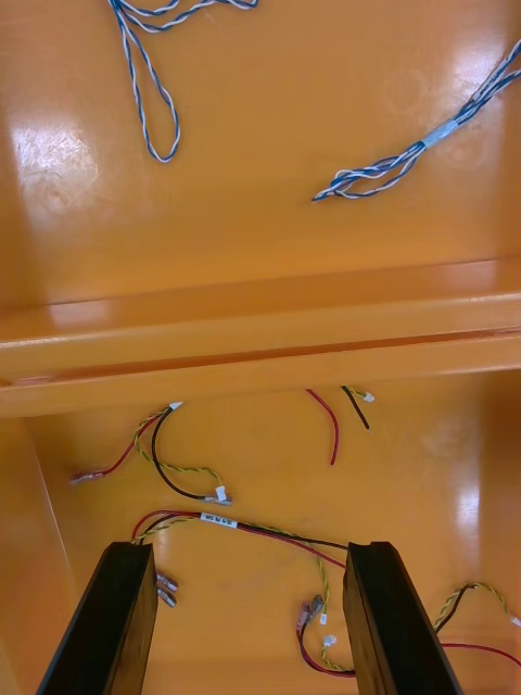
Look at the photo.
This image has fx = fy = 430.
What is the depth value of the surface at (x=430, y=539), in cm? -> 27.1 cm
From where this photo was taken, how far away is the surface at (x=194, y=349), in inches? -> 6.9 in
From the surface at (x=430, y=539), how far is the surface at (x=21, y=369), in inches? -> 10.1 in
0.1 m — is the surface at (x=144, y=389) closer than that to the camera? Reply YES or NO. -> NO
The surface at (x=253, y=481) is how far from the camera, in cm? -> 26.3 cm
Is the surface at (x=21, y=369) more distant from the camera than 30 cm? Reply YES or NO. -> NO
